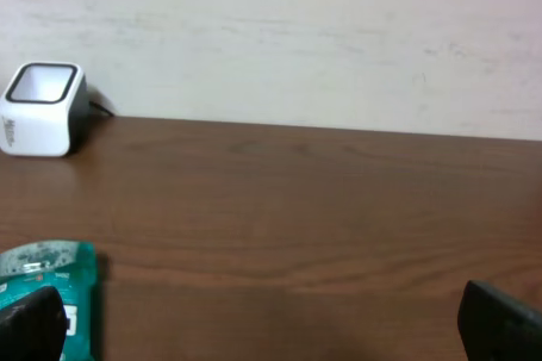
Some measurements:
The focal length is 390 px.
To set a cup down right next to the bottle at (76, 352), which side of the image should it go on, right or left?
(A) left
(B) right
A
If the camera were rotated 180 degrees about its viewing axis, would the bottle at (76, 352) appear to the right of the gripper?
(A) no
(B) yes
B
